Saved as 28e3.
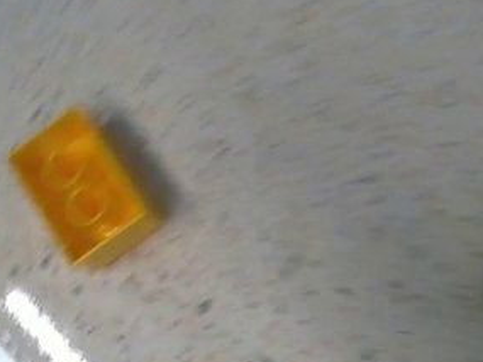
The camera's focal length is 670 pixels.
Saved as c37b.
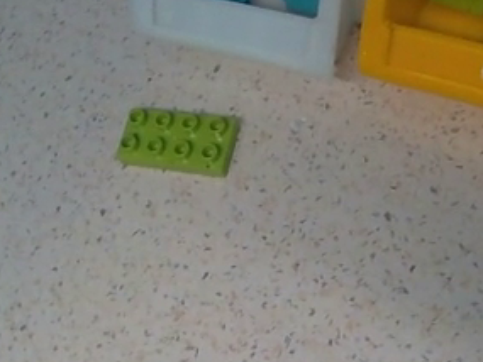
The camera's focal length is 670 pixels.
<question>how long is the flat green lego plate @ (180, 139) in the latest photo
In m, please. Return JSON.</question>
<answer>{"result_m": 0.063}</answer>
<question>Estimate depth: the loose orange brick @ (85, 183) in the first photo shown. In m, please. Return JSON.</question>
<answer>{"result_m": 0.223}</answer>
